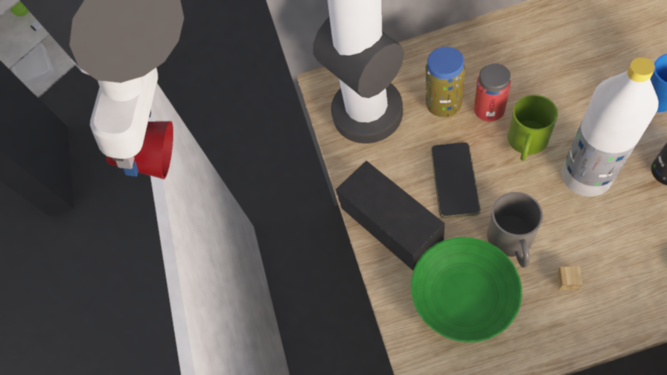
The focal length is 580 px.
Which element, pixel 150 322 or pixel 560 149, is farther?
pixel 150 322

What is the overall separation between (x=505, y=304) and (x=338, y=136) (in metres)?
0.455

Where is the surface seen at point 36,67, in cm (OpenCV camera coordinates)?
(-116.6, -47.1, 228.8)

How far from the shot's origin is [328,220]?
182.0 centimetres

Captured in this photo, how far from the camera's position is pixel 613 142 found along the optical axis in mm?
878

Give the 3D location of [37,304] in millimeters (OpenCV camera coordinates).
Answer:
(-929, 368, 1832)

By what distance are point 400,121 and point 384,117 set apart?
0.124 ft

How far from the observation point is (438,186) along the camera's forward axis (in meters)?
1.081

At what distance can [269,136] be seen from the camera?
1.994 metres

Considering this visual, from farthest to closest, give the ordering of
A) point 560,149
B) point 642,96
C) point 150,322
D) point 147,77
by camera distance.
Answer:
point 150,322 > point 560,149 > point 642,96 > point 147,77

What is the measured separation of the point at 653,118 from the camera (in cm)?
109.0

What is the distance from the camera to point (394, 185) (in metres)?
1.012

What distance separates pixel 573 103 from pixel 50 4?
948 millimetres

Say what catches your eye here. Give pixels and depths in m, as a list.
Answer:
- cube [569,278]: 0.948 m
- jar [444,81]: 1.051 m
- mug [531,117]: 1.111 m
- bottle [610,129]: 0.855 m

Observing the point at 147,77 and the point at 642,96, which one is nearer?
the point at 147,77

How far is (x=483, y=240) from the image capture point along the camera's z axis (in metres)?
0.984

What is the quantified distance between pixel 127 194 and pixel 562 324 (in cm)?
149.1

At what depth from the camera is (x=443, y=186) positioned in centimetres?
108.0
